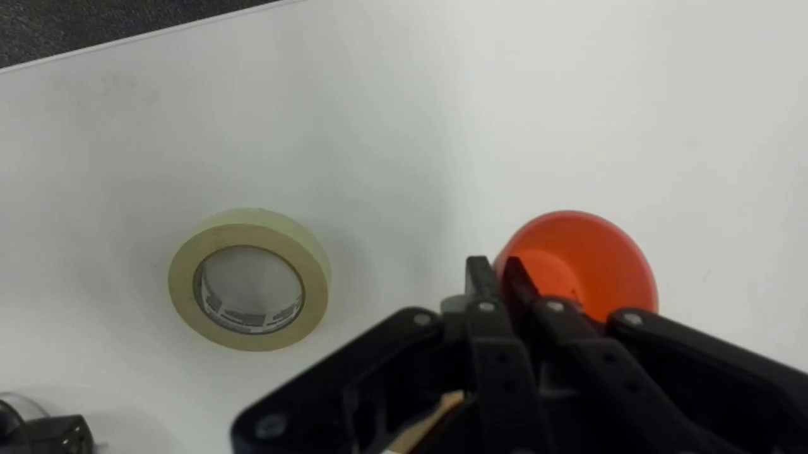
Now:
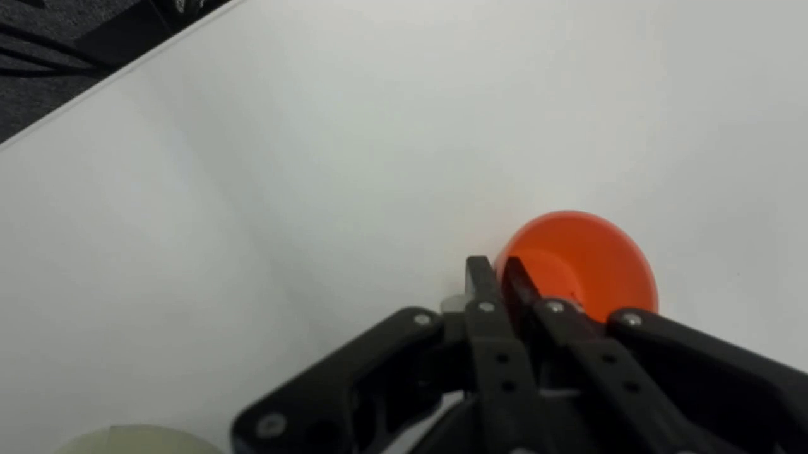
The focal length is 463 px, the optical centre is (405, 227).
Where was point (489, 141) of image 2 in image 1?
[548, 105]
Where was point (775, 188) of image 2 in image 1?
[696, 187]
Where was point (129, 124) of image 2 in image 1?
[340, 21]
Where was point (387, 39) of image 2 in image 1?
[515, 21]
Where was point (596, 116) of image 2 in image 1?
[615, 111]
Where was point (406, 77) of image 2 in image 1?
[516, 49]
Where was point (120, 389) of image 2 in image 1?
[269, 185]
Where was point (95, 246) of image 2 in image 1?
[288, 91]
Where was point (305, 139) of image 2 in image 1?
[442, 67]
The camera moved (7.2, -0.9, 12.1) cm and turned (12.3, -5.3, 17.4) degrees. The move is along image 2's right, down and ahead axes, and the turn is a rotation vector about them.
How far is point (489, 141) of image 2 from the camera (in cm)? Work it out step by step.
Same point in image 1: (548, 105)
Lens distortion: small
Without the rotation = (548, 105) rotated by (-12.3, 5.3, -17.4) degrees = (560, 161)
Parallax in x = 560 - 489 = 71 px
Pixels from centre = 560 - 405 = 155 px
Depth = (focal length * move right - pixels from centre * move ahead) / parallax = (463 * 7.2 - 155 * 12.1) / 71 = (3333.6 - 1875.5) / 71 = 1458.1 / 71 = 20.5 cm
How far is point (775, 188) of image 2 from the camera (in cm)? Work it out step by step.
Same point in image 1: (696, 187)
Lens distortion: small
Without the rotation = (696, 187) rotated by (-12.3, 5.3, -17.4) degrees = (742, 190)
Parallax in x = 742 - 775 = -33 px
Pixels from centre = 742 - 405 = 337 px
Depth = (focal length * move right - pixels from centre * move ahead) / parallax = (463 * 7.2 - 337 * 12.1) / (-33) = (3333.6 - 4077.7) / (-33) = -744.1 / (-33) = 22.5 cm
